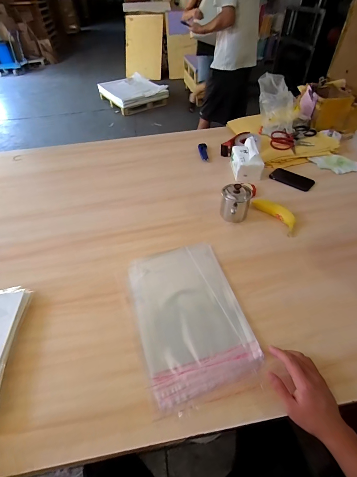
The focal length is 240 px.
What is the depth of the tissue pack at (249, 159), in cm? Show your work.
Edges: (250, 136), (250, 183)
Physical size ≈ 17.9 cm
Size in pixels = 183 - 136 = 47 px
Depth = focal length × physical size / size in pixels = 240 × 17.9 / 47 = 91.4 cm
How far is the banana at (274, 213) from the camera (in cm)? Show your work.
Edges: (253, 199), (293, 229)
Physical size ≈ 16.1 cm
Size in pixels = √((293 - 253)² + (229 - 199)²) = 50 px
Depth = focal length × physical size / size in pixels = 240 × 16.1 / 50 = 77.3 cm
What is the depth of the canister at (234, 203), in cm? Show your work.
Edges: (236, 183), (236, 223)
Physical size ≈ 12.3 cm
Size in pixels = 223 - 183 = 40 px
Depth = focal length × physical size / size in pixels = 240 × 12.3 / 40 = 73.8 cm
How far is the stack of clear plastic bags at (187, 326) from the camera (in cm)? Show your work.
Edges: (154, 255), (215, 388)
Physical size ≈ 34.4 cm
Size in pixels = √((215 - 154)² + (388 - 255)²) = 146 px
Depth = focal length × physical size / size in pixels = 240 × 34.4 / 146 = 56.5 cm
